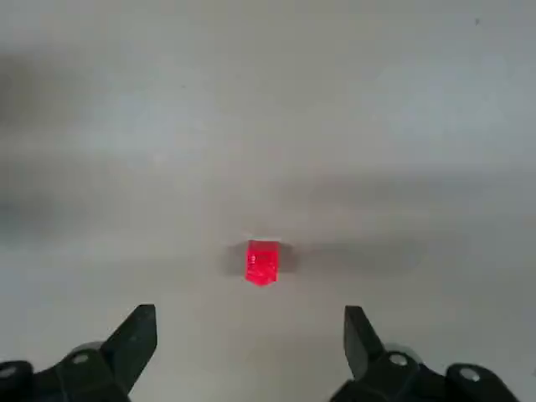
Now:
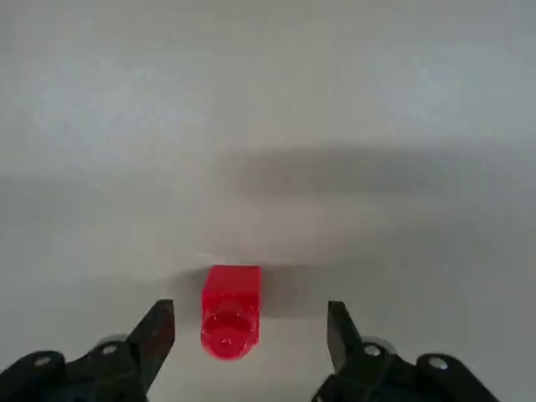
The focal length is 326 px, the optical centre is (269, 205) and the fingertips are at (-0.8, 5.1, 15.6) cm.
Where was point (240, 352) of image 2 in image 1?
[270, 280]
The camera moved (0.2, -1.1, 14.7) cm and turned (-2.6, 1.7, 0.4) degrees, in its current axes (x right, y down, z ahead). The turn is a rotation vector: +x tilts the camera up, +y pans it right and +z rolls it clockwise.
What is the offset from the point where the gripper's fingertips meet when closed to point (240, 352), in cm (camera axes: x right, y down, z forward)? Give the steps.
In image 1: (270, 280)
Lens distortion: small
Without the rotation = (270, 280) rotated by (2.6, -1.7, -0.4) degrees = (261, 265)
Parallax in y = 265 − 352 = -87 px
Pixels from centre = 265 − 205 = 60 px
Depth = (focal length × move down − pixels from centre × move ahead) ÷ parallax = (326 × (-1.1) − 60 × 14.7) ÷ (-87) = (-358.6 − 882) ÷ (-87) = -1240.6 ÷ (-87) = 14.3 cm
Right of the camera = (x − centre x) × depth ÷ focal length = (240 − 269) × 14.3 ÷ 326 = -1.3 cm
Down from the camera = (y − centre y) × depth ÷ focal length = (352 − 205) × 14.3 ÷ 326 = 6.4 cm
Offset = (right, down, depth) − fingertips = (-1.3, 6.4, 14.3) − (-0.8, 5.1, 15.6) = (-0.5, 1.3, -1.3) cm
Between the fingers? maybe
